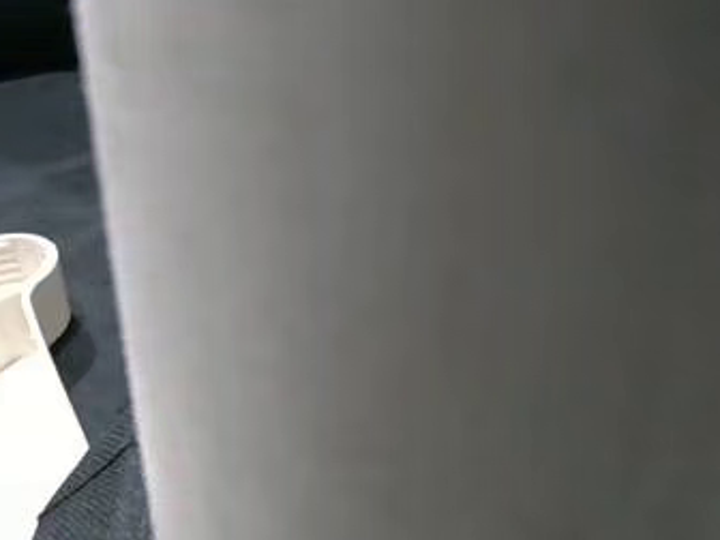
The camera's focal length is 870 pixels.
Between pixel (63, 305) and pixel (296, 174), the greater distance from the camera belongs to pixel (63, 305).
The depth of pixel (558, 318) is 2 in.
The estimated depth of pixel (601, 78) from the camera is 2 in.
